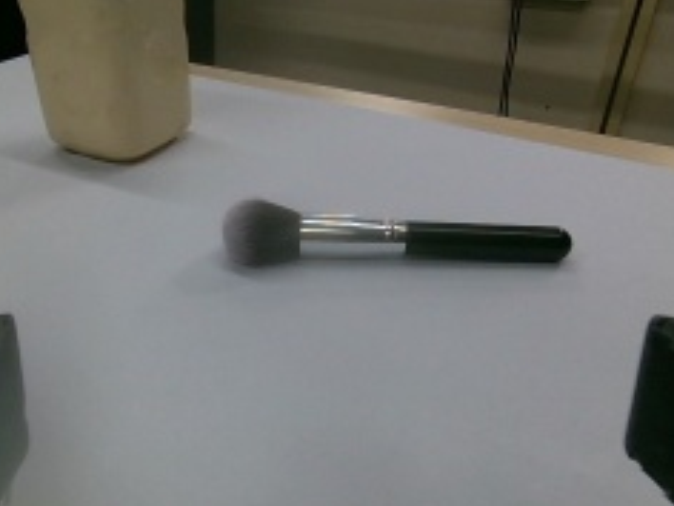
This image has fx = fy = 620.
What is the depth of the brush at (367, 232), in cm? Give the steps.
Real size ≈ 16.1 cm
Opposite edges: (224, 232), (566, 232)
Size in pixels = 566 - 224 = 342 px
Distance = focal length * real size / size in pixels = 620 * 16.1 / 342 = 29.2 cm
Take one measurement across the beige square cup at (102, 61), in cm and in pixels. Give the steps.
Real size ≈ 9.4 cm
Opposite edges: (35, 68), (185, 53)
Size in pixels = sqrt((185 - 35)^2 + (68 - 53)^2) = 151 px
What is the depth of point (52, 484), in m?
0.197
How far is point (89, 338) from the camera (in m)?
0.258
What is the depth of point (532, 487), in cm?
19.2
